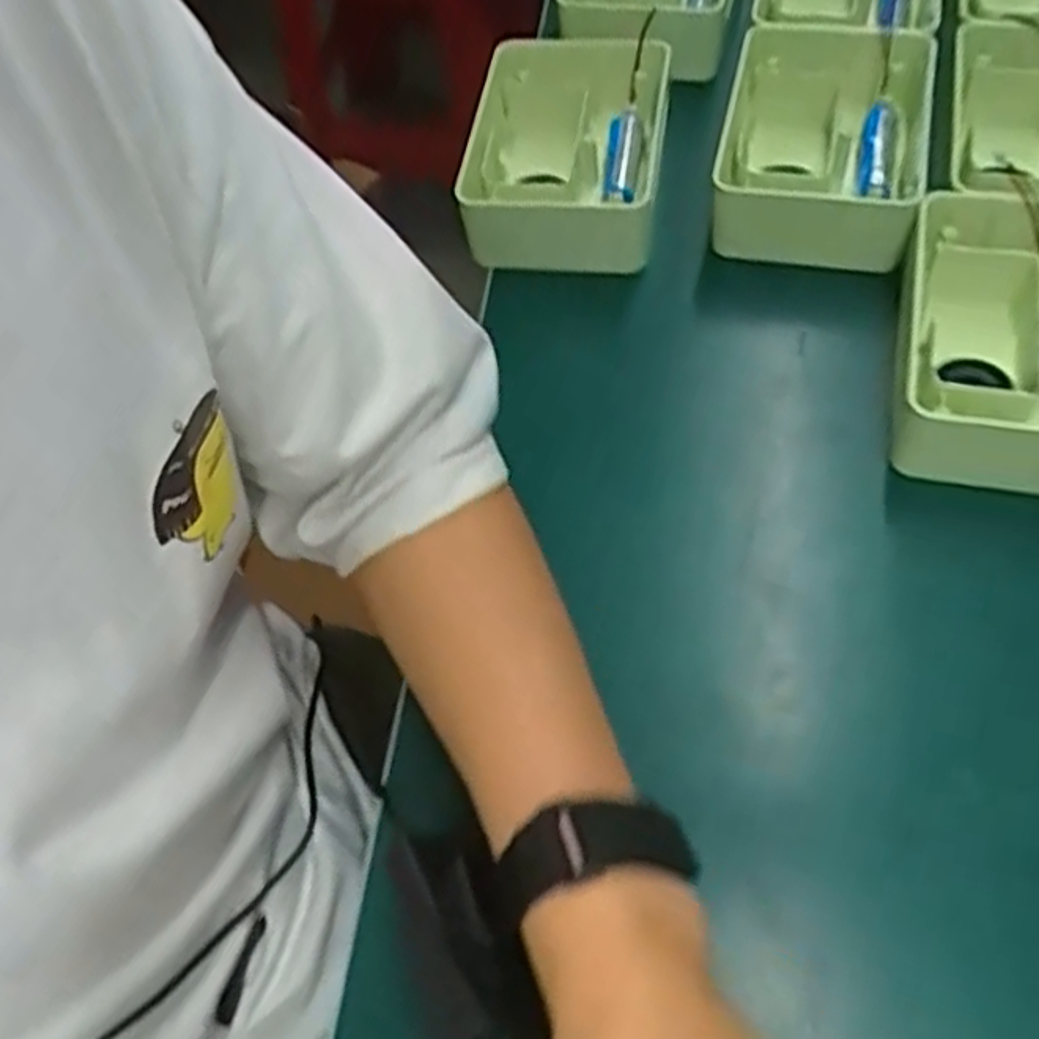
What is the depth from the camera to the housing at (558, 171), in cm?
58.4
